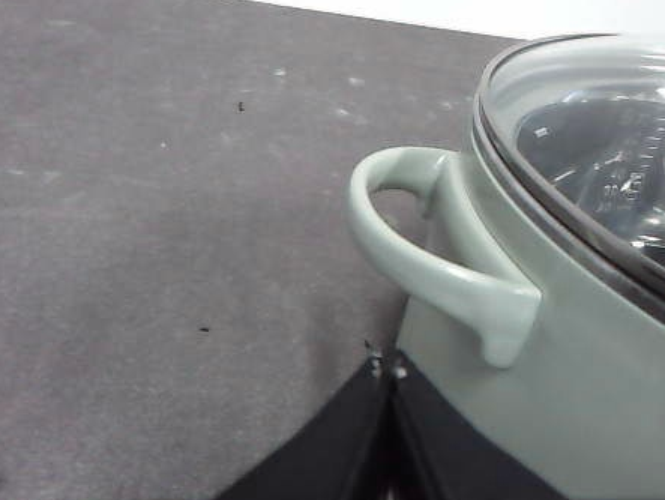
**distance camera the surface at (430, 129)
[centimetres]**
About 52.6 cm from the camera.

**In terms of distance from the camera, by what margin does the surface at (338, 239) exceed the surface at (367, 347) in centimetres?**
6.9 cm, approximately.

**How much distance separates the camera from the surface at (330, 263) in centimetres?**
It's roughly 36.4 cm from the lens.

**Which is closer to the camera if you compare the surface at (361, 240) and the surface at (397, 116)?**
The surface at (361, 240).

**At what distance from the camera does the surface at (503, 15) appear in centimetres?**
75.8 cm, roughly.

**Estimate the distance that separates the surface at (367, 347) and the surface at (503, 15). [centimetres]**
Around 57.1 cm, point to point.

